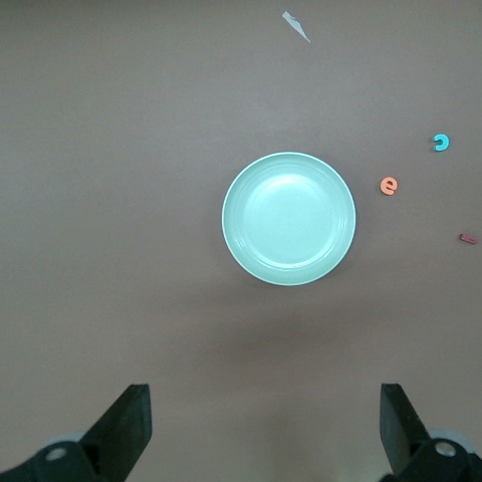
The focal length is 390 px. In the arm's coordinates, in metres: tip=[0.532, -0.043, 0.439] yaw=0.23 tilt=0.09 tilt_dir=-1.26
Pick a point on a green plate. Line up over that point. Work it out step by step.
Green plate: at (289, 208)
Where the gripper would land: (282, 234)
Error right in the image ≈ 0.012 m
Error up in the image ≈ 0.039 m
Image right, in the arm's axes = (cos(yaw), sin(yaw)) = (cos(0.23), sin(0.23)) = (0.974, 0.228)
Image up, in the arm's axes = (-sin(yaw), cos(yaw)) = (-0.228, 0.974)
Move = error right · image right + error up · image up = 0.012 · (0.974, 0.228) + 0.039 · (-0.228, 0.974) = (0.003, 0.041) m
Target = tip + move = (0.532, -0.043) + (0.003, 0.041) = (0.535, -0.002) m
Distance to move = √(0.003² + 0.041²) = 0.041 m
Already lined up (within 0.02 m)? 0.041 ≥ 0.02, so no
